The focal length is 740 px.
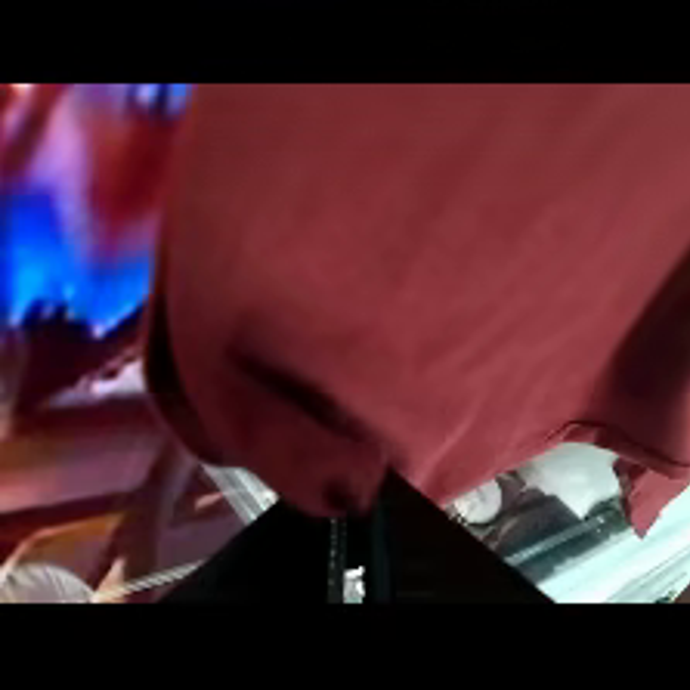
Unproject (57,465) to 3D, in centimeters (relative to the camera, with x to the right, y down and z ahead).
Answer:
(-5.7, 2.4, 14.5)

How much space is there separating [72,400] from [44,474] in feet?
0.058

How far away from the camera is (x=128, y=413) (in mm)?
150

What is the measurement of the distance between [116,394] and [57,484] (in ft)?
0.074

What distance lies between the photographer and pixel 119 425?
15.0 cm

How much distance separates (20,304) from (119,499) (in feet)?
0.183

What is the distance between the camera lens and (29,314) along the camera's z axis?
4.92 inches

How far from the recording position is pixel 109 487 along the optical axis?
0.158 metres

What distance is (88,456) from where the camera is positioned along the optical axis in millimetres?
149

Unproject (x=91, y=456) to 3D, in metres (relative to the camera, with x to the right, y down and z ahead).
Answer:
(-0.052, 0.023, 0.149)

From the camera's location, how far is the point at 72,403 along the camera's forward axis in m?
0.140

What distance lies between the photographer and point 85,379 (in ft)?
0.455

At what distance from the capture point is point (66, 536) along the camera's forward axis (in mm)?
157

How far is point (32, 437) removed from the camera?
0.138m

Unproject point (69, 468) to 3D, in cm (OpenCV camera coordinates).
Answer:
(-5.5, 2.5, 14.8)
